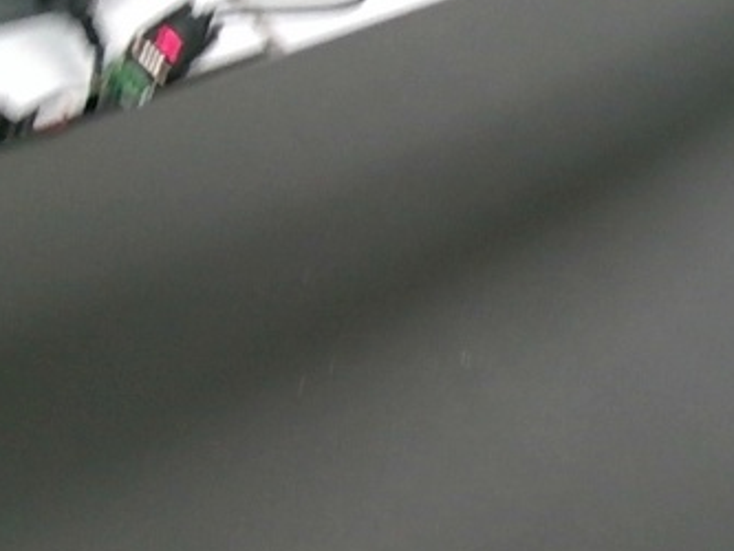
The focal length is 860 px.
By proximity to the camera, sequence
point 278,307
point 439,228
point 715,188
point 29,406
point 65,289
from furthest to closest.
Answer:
point 715,188, point 439,228, point 278,307, point 65,289, point 29,406

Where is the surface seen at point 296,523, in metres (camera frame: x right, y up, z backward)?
(-0.037, -0.132, -0.450)

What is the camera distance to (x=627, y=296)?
1.954ft

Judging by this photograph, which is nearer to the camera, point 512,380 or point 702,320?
point 512,380

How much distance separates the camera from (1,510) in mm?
415

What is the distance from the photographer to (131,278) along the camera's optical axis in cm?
49.4

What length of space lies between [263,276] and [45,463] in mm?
161

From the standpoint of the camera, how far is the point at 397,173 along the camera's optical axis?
0.589m

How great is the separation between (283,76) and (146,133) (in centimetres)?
10.7

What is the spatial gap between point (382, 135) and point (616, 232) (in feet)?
0.606

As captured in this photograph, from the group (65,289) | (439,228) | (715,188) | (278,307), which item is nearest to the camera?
(65,289)

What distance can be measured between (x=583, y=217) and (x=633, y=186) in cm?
6.3

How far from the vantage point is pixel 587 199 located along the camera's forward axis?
63.1 cm

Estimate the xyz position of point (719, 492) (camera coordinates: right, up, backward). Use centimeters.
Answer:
(23.4, -14.3, -53.7)

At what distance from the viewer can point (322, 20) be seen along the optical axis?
0.646 metres

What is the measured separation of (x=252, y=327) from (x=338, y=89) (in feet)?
0.648

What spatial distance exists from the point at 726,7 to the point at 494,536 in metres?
0.587

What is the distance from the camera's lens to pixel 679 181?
671mm

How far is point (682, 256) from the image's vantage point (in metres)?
0.632

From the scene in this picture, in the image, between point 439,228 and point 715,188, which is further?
point 715,188

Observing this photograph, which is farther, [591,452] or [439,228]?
[439,228]

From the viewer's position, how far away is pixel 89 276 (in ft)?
1.602

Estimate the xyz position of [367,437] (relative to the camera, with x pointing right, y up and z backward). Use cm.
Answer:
(0.0, -9.3, -48.7)
